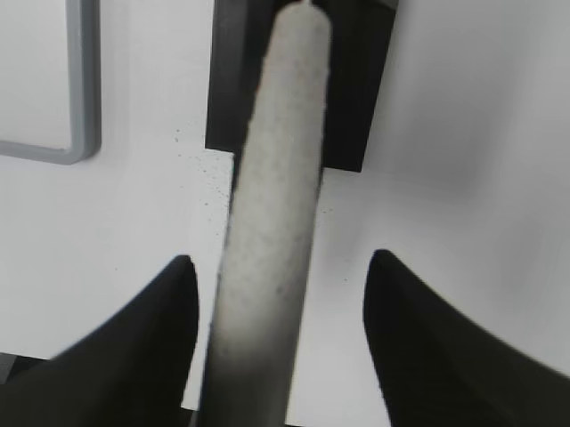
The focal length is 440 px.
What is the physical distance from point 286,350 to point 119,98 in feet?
0.568

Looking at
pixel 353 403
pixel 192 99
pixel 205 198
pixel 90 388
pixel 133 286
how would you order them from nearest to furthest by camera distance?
pixel 90 388, pixel 192 99, pixel 205 198, pixel 133 286, pixel 353 403

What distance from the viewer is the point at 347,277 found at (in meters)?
0.252

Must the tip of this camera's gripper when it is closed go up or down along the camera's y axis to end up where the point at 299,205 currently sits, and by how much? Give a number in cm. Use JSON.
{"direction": "up", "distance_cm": 2.4}

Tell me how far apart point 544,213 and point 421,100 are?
91 mm

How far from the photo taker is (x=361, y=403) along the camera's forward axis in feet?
0.954

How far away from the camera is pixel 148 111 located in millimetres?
218

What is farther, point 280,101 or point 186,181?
point 186,181

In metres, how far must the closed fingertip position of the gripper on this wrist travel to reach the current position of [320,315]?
0.151

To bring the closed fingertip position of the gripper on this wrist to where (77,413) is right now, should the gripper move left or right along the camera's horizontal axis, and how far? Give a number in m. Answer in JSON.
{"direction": "left", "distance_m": 0.026}

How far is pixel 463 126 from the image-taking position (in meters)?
0.215

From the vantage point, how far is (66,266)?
25.6cm

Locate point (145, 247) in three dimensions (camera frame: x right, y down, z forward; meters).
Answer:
(-0.080, 0.029, 0.249)

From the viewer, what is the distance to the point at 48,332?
277mm

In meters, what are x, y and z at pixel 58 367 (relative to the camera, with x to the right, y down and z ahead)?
(-0.036, 0.027, 0.070)

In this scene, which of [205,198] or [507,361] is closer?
[507,361]

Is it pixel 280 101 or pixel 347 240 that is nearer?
pixel 280 101

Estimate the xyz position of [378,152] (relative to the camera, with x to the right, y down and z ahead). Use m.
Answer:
(0.047, -0.023, 0.222)

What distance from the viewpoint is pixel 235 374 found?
84mm

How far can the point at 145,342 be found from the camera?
80 millimetres

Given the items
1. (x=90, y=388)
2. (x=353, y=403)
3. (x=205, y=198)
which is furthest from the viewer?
(x=353, y=403)

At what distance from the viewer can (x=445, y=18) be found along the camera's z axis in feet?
0.644

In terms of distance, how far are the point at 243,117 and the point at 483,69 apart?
11.4 centimetres

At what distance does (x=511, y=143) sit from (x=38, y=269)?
0.268m

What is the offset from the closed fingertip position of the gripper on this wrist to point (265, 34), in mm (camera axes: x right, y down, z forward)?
(-8, -99, 77)

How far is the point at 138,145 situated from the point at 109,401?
0.588ft
